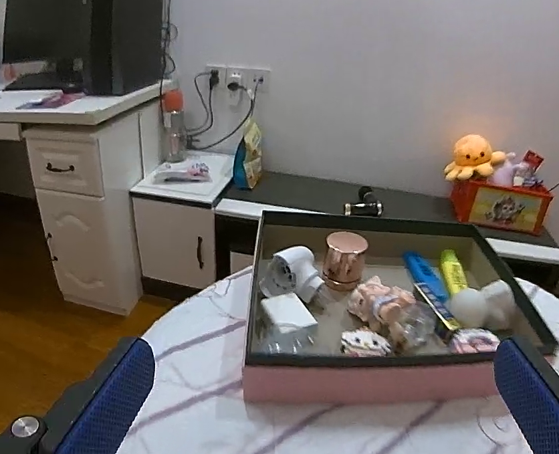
[request] Is it more than 0.6 metres from the camera to point (246, 149)?
[1] Yes [2] No
[reply] 1
[request] Is it more than 0.82 metres from the camera to point (34, 241)?
[1] Yes [2] No
[reply] 1
[request] Is it more than 2 metres from the camera to point (214, 243)?
[1] No [2] Yes
[reply] 1
[request] Is it more than 0.6 metres from the camera to point (198, 105)?
[1] No [2] Yes
[reply] 2
